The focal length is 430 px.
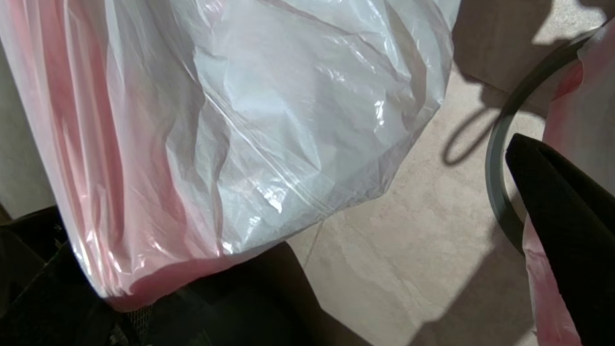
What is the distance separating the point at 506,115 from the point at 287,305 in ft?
1.363

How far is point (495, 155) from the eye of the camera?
0.416 metres

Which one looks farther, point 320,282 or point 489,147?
point 320,282

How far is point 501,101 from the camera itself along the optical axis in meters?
0.397

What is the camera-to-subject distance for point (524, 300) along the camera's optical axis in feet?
1.485

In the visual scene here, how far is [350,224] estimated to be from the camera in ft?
1.783

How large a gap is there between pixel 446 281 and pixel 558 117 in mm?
232

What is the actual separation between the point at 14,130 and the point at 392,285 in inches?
37.03

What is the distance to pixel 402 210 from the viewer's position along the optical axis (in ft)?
1.616

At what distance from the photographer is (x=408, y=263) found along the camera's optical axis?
0.516 m

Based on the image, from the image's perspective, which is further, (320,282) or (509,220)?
(320,282)

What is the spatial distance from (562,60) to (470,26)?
8.4 cm

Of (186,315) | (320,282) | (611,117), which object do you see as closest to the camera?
(611,117)

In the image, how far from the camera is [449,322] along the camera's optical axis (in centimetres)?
51.6

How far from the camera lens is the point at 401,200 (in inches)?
19.26

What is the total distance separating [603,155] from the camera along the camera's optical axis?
0.343 metres

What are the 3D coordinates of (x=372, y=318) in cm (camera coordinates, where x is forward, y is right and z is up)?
(58.3, 8.8, -19.6)

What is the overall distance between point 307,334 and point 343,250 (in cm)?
16.9

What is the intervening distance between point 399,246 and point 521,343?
0.167 meters

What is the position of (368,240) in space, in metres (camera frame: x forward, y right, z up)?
(0.537, 0.075, -0.083)

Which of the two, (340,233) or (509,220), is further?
(340,233)

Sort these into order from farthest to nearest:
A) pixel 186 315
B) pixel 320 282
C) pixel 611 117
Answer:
pixel 320 282 > pixel 186 315 > pixel 611 117

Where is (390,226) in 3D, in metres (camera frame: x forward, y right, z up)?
(0.511, 0.099, -0.062)
